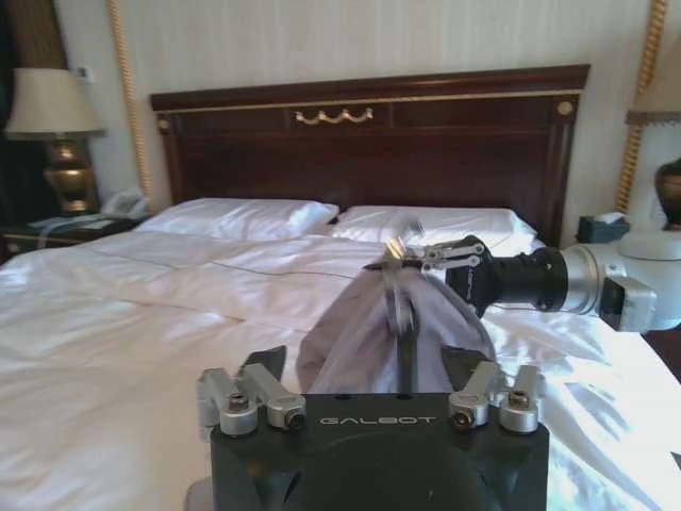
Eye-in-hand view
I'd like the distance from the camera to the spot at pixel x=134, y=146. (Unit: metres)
2.32 m
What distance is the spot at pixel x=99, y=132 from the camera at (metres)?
2.23 m
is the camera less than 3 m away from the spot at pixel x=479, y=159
yes
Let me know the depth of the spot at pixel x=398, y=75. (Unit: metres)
1.74 m
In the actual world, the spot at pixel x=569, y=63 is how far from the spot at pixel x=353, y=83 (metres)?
0.82 m
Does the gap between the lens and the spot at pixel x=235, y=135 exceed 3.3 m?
no
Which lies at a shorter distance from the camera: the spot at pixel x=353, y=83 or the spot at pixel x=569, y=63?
the spot at pixel x=569, y=63
